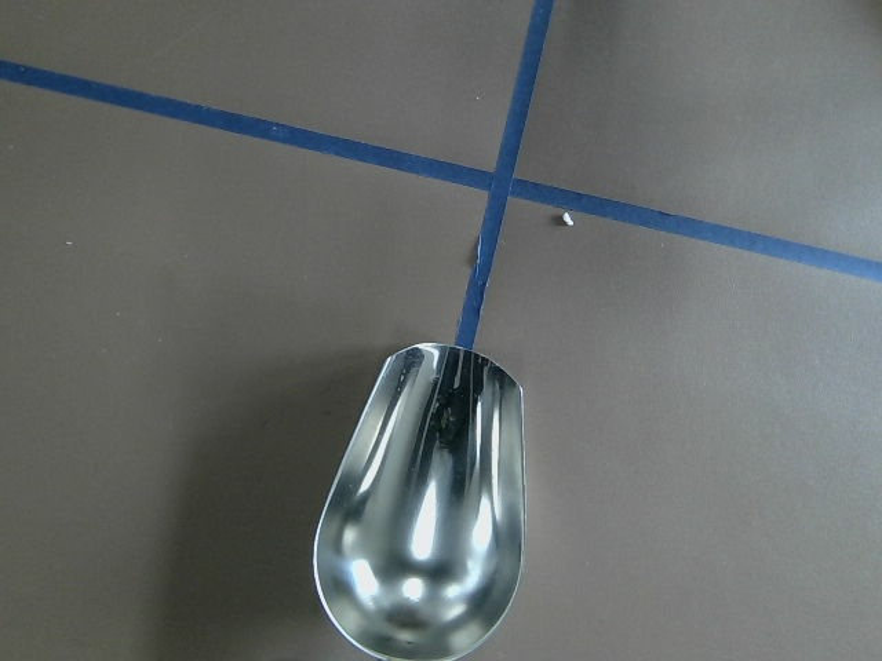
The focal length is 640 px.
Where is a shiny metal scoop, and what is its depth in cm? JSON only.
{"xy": [418, 557], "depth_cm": 31.5}
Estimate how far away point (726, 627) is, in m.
0.339
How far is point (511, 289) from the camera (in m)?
0.340
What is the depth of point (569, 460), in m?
0.339
